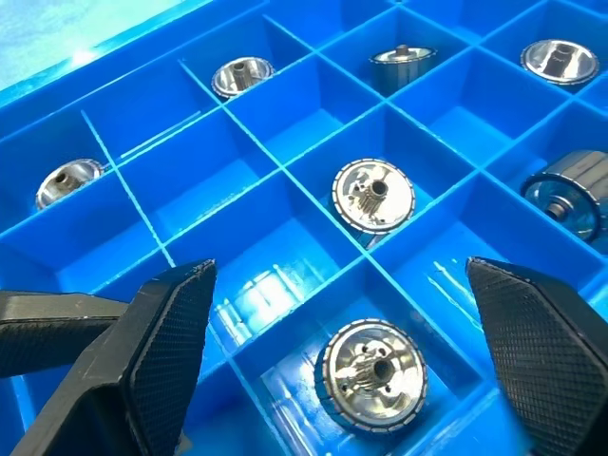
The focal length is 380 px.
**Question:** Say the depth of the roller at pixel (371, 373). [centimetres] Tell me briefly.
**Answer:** Measured from the camera, the roller at pixel (371, 373) is 11.7 centimetres away.

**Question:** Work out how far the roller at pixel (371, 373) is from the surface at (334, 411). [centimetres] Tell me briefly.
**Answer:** The estimated distance from the surface at (334, 411) to the roller at pixel (371, 373) is 1.6 centimetres.

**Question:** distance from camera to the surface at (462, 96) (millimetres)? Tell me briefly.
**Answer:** In camera coordinates, the surface at (462, 96) has a depth of 195 millimetres.

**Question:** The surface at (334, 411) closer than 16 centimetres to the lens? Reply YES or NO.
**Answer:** YES

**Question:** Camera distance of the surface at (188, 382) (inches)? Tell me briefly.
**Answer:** The surface at (188, 382) sits 3.2 inches from the camera.

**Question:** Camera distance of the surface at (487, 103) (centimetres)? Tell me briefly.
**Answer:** The estimated depth of the surface at (487, 103) from the camera is 18.5 centimetres.

